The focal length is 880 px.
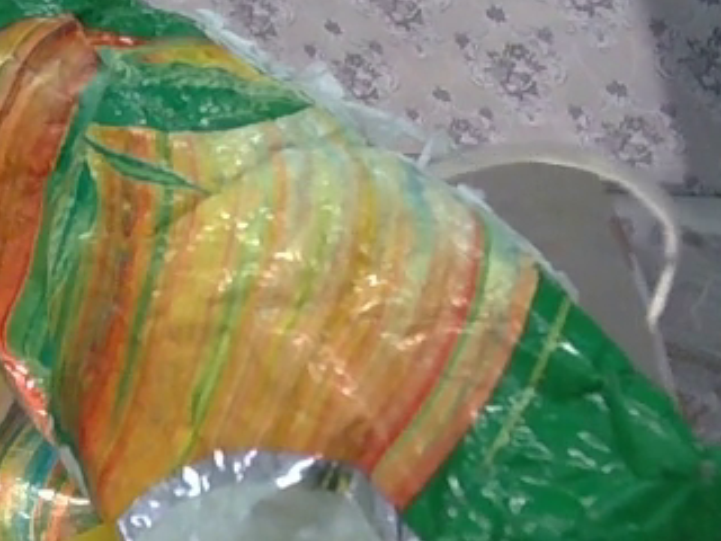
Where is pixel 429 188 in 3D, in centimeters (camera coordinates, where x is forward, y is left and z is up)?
(7.2, -0.5, 0.7)

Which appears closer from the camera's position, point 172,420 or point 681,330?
point 172,420

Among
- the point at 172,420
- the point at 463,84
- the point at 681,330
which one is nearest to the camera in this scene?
the point at 172,420

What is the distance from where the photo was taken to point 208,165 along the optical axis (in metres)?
0.068

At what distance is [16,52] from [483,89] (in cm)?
53.8

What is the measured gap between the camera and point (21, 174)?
2.79 inches

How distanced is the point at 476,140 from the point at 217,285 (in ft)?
1.931

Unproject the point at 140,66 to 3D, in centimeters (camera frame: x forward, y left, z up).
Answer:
(7.5, 1.9, 1.8)

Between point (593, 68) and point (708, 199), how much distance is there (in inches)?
4.60

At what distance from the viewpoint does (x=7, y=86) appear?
73 millimetres

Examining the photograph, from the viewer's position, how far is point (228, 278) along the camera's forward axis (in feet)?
0.207

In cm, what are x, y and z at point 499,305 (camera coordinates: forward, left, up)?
(6.4, -1.0, -0.2)

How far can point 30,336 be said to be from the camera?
6.9cm

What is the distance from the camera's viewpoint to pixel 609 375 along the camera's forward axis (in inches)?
2.48

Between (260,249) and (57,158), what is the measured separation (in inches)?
0.79

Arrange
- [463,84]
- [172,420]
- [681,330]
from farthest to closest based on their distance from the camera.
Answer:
[463,84] → [681,330] → [172,420]

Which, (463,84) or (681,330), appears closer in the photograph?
(681,330)

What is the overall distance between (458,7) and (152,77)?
0.494m

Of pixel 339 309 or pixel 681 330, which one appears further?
pixel 681 330

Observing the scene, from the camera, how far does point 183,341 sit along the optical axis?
6.3 centimetres

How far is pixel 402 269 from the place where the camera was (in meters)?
0.065

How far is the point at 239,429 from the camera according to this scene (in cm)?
6.1
